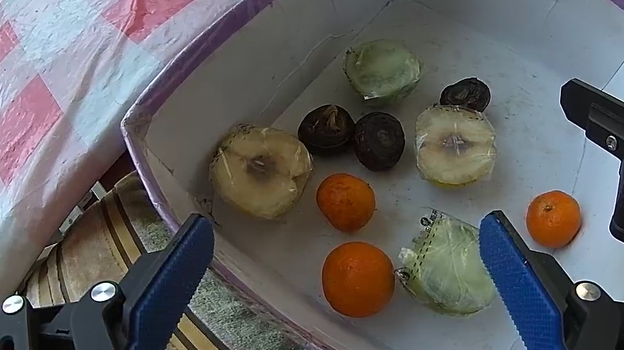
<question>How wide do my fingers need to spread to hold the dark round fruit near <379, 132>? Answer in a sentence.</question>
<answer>The true width of the dark round fruit near <379, 132> is 3.6 cm.</answer>
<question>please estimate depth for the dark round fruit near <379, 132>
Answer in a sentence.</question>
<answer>From where the picture was taken, the dark round fruit near <379, 132> is about 24.8 cm away.</answer>
